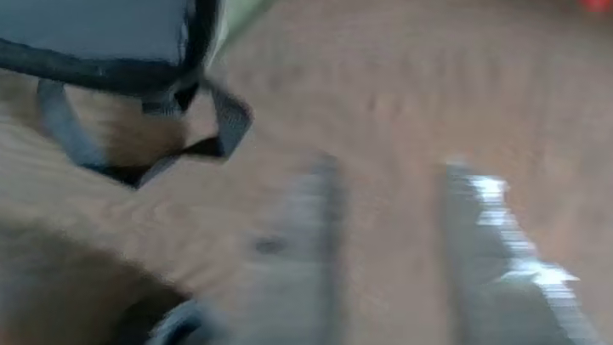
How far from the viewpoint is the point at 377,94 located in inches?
15.15

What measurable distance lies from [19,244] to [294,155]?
38.3cm

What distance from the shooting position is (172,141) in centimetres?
47.3

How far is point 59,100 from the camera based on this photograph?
18.93 inches

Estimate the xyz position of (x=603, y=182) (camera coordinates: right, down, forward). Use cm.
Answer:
(20.0, 0.6, 35.4)

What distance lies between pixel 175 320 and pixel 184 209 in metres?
0.123

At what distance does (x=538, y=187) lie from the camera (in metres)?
0.374

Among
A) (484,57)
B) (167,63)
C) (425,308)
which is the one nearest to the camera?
(167,63)

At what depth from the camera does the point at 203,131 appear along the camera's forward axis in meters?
0.457

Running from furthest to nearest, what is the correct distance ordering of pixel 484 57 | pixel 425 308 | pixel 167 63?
1. pixel 425 308
2. pixel 484 57
3. pixel 167 63

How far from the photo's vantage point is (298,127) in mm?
423

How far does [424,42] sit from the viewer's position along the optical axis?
0.353 meters

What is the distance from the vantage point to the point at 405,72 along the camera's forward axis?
36.8 centimetres

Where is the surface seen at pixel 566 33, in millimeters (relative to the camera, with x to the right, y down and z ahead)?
(154, -82, 318)

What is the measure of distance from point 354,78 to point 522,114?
0.115m

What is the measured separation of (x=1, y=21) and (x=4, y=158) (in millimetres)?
329

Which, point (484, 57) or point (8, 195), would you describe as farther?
point (8, 195)

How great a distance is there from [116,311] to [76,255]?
87 millimetres

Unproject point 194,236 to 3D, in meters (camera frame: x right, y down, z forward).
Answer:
(-0.107, 0.062, 0.528)

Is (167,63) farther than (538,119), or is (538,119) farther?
(538,119)

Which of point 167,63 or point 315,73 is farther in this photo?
point 315,73

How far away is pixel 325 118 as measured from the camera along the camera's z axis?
16.16 inches

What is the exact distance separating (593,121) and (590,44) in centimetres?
5.0
